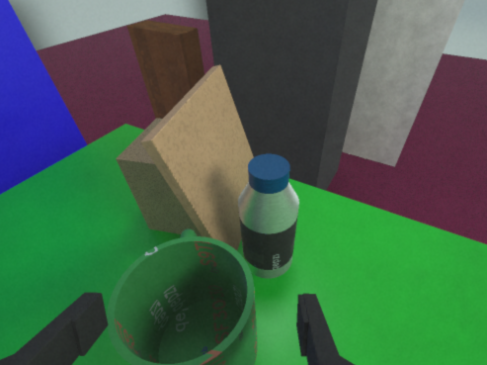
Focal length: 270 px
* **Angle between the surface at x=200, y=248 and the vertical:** 0 degrees
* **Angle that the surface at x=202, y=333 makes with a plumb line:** 90 degrees
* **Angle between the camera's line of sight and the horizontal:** 40 degrees
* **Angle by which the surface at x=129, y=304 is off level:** 90 degrees
